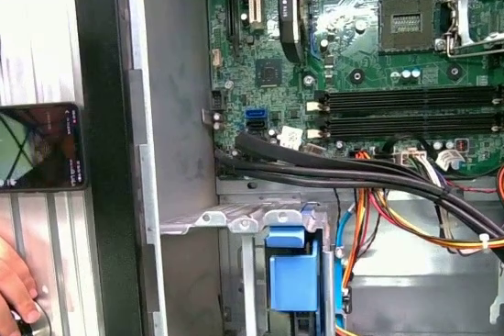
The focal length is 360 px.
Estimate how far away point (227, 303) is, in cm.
33.6
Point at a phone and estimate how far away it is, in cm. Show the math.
Pixel: (41, 145)
Edge pixels: (41, 103), (43, 188)
Span in the image = √((43 - 41)² + (188 - 103)²) = 85 px
True span ≈ 7.7 cm
Distance from the camera = focal length · true span / span in the image = 360 · 7.7 / 85 = 32.6 cm
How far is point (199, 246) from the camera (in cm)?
28.2
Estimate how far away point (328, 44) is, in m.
0.289
